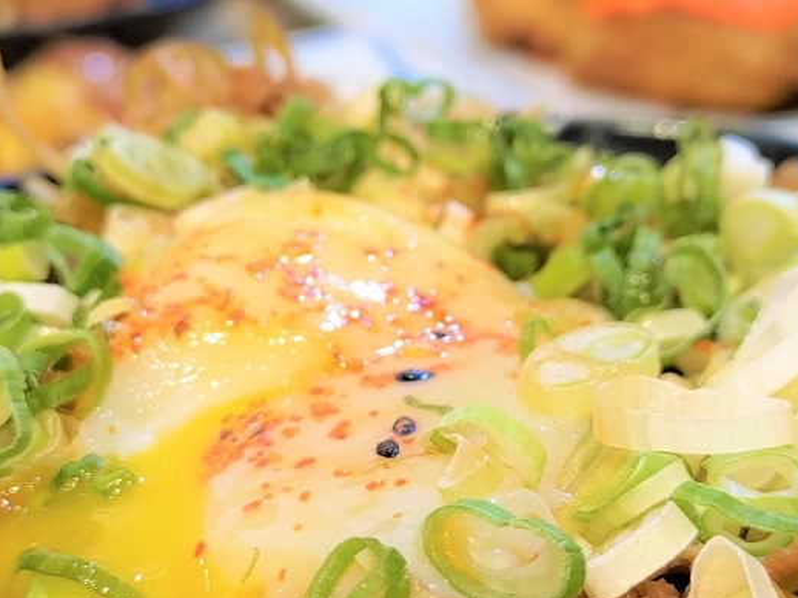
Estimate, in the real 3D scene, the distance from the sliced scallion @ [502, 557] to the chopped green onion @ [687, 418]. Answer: ~33mm
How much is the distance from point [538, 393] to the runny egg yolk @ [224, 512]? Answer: ~42mm
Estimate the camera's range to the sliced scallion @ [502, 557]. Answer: ~207mm
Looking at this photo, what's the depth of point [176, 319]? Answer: ~256mm
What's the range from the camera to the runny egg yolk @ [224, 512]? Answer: ~224mm
